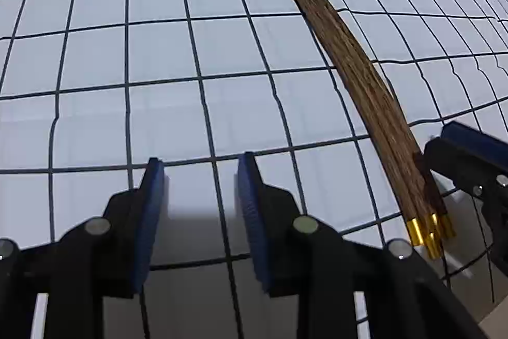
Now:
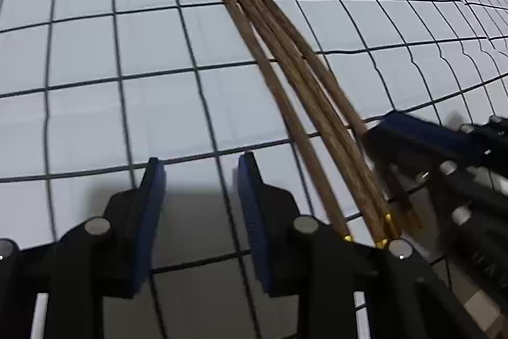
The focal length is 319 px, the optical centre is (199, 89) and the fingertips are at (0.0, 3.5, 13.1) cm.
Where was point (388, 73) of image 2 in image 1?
[433, 82]
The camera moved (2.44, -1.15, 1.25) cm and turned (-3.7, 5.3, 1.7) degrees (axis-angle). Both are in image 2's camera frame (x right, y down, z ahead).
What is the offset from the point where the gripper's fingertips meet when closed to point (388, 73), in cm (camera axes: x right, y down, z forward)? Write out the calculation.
In image 1: (433, 82)
Lens distortion: large, but it has little effect on this depth
Without the rotation = (433, 82) rotated by (3.7, -5.3, -1.7) degrees = (391, 56)
Shift in y = 56 - 73 = -17 px
Pixels from centre = 56 - 89 = -33 px
Depth = (focal length * move down - pixels from centre * move ahead) / shift = (319 * (-1.15) - (-33) * 1.25) / (-17) = (-366.85 - (-41.25)) / (-17) = -325.6 / (-17) = 19.2 cm
Right of the camera ~ 13.0 cm
Down from the camera ~ -1.1 cm
From the fingertips = (right, down, depth) - fingertips = (13.0, -1.1, 19.2) - (0.0, 3.5, 13.1) = (13.0, -4.6, 6.1) cm
Would closing now pinch that exact spot? no
